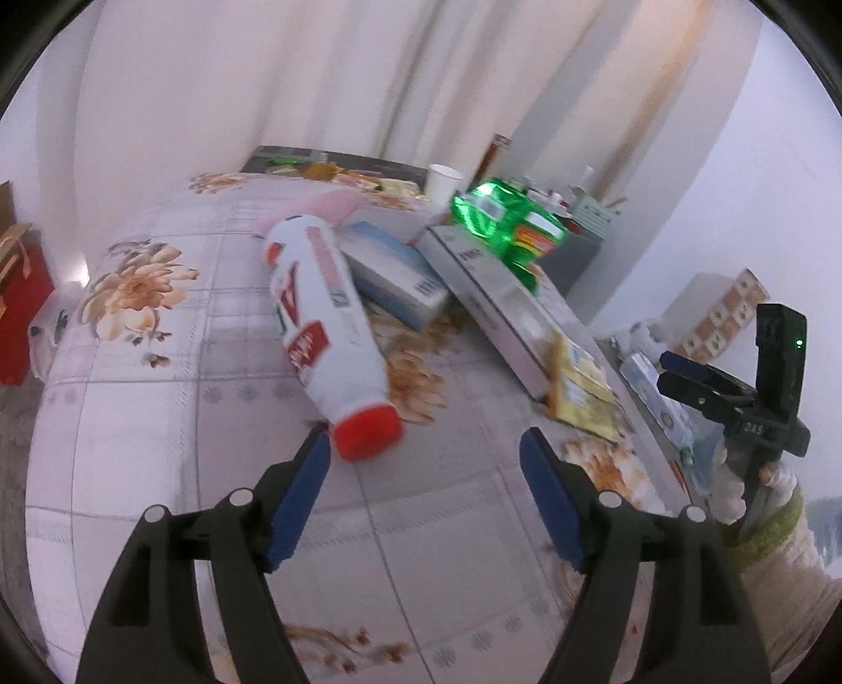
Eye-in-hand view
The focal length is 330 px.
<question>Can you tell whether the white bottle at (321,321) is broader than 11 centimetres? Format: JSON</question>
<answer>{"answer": false}</answer>
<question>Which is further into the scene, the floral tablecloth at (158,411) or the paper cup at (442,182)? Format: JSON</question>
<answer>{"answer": "paper cup"}</answer>
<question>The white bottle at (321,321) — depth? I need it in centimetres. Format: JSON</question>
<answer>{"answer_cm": 18.8}</answer>
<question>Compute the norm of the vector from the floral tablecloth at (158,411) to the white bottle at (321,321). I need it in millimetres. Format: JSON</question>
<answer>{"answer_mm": 130}</answer>
